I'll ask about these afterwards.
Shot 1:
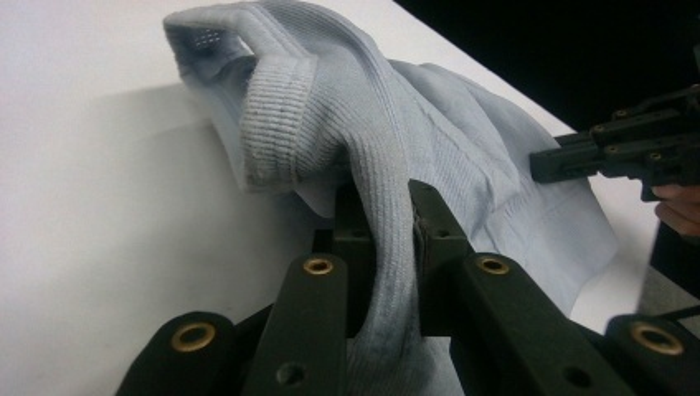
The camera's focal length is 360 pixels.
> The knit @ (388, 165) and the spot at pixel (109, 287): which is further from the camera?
the spot at pixel (109, 287)
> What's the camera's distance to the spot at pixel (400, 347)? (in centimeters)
8.0 cm
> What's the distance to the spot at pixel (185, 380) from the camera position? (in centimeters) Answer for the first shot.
5.0 cm
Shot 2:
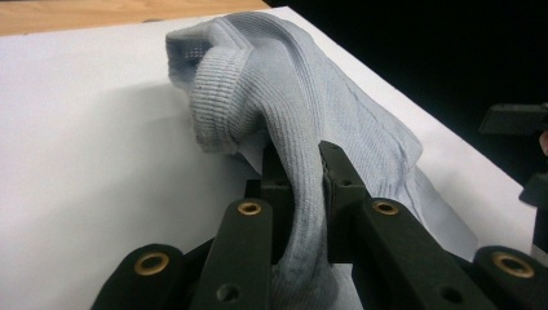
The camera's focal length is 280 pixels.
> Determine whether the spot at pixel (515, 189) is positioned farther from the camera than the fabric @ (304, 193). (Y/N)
Y
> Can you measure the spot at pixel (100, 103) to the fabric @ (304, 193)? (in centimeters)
23.6 cm
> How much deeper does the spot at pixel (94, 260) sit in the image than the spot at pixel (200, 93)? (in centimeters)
7.5 cm
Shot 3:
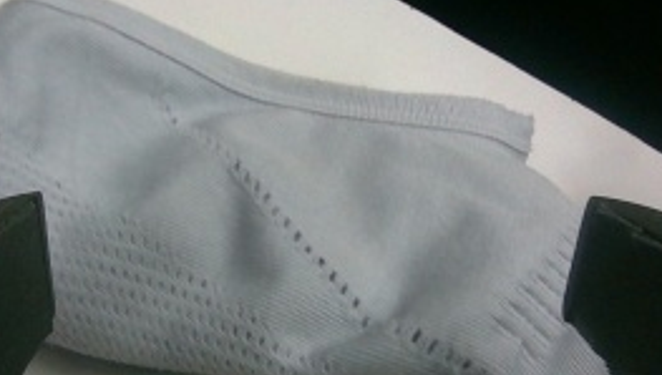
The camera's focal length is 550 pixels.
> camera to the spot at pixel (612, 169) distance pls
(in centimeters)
34.8 cm
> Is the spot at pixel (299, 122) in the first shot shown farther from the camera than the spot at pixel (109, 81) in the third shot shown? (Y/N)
N
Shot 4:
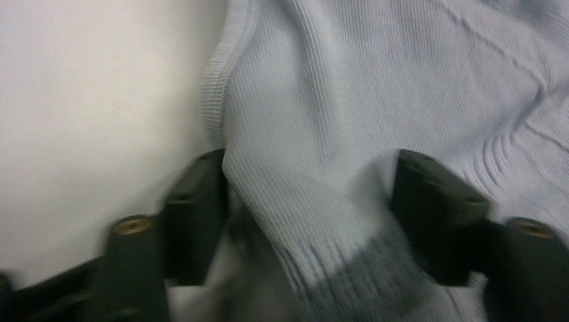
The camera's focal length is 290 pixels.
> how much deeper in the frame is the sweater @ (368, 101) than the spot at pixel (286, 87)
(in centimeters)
3.9 cm
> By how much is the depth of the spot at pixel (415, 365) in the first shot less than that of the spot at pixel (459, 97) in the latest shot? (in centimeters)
10.4 cm
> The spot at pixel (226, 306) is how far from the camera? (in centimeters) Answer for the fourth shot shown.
9.7 cm
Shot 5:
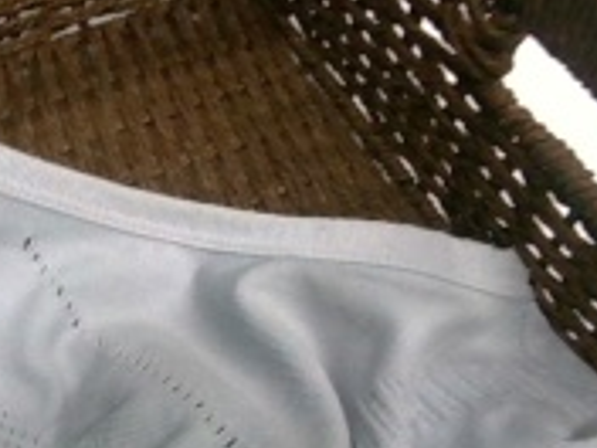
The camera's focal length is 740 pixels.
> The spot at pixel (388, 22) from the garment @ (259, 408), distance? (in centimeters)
13.6 cm
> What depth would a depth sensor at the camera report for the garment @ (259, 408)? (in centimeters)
16.4 cm
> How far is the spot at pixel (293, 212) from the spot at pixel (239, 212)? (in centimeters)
4.5 cm
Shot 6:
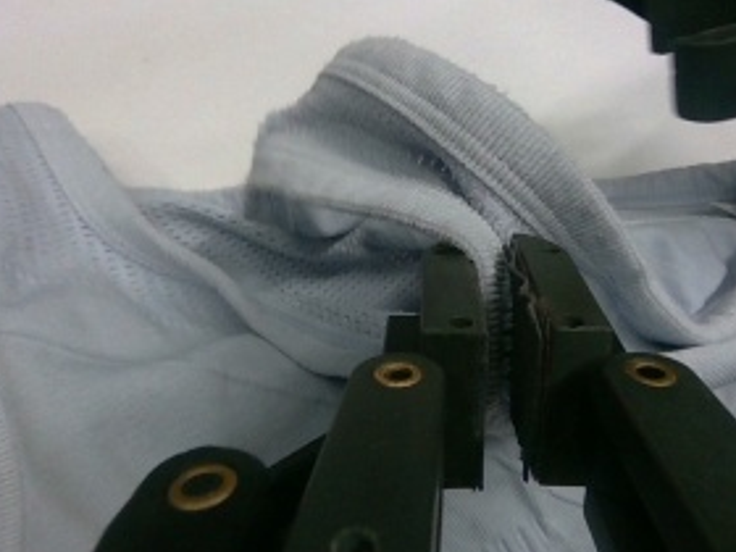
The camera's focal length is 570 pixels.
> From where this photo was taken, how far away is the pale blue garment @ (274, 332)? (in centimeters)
18.1 cm
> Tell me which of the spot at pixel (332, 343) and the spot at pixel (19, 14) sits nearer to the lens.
the spot at pixel (332, 343)
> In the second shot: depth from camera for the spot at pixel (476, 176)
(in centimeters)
37.3 cm
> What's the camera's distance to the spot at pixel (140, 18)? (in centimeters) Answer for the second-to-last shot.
30.4 cm
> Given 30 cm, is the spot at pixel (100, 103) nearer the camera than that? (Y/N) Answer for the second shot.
Y
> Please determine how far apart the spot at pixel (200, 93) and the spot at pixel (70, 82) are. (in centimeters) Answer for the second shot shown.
22.3 cm
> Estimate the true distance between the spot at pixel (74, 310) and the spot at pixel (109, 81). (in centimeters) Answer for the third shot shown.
7.2 cm
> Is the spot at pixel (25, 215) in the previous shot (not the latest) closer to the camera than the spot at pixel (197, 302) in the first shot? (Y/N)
N
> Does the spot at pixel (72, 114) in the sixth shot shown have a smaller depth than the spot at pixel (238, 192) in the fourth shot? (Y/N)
N
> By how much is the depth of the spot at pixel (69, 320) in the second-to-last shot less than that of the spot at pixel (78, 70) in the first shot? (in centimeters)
4.6 cm
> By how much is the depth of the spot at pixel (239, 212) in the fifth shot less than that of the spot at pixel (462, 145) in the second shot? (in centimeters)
19.8 cm
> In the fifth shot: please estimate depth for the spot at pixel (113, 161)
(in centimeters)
26.2 cm
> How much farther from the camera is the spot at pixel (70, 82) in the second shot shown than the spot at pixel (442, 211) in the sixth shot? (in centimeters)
13.4 cm
